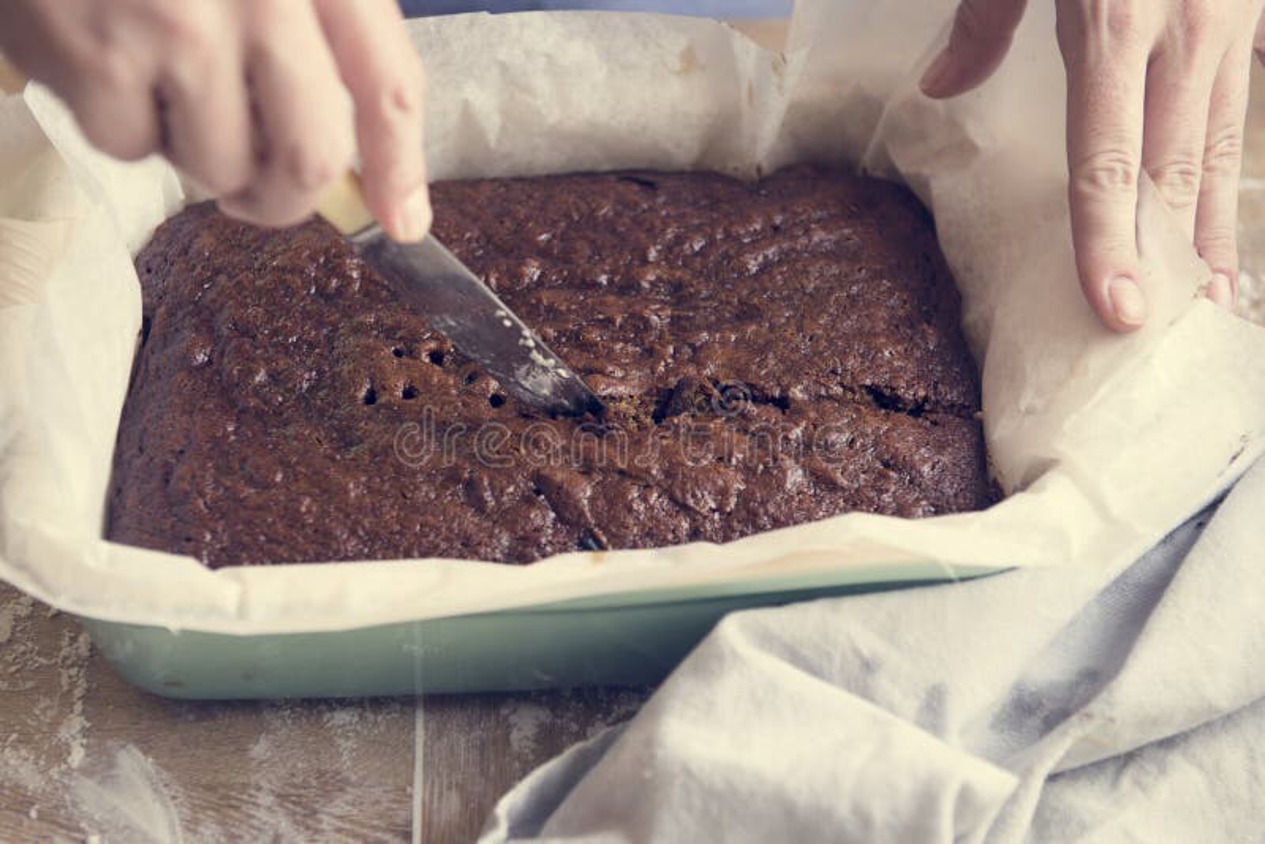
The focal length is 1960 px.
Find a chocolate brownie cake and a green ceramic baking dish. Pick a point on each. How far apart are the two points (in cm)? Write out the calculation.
Chocolate brownie cake: at (633, 301), depth: about 56.7 cm
Green ceramic baking dish: at (473, 645), depth: about 49.7 cm
Offset across the image: about 10.1 cm
Depth offset = 56.7 - 49.7 = 7.0 cm
Total distance = sqrt(offset across the image^2 + depth offset^2) = sqrt(10.1^2 + 7.0^2) = 12.3 cm
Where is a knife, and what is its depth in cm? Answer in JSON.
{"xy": [460, 308], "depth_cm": 51.3}
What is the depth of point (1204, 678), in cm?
50.5
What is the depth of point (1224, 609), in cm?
51.5
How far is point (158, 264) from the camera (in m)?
0.58
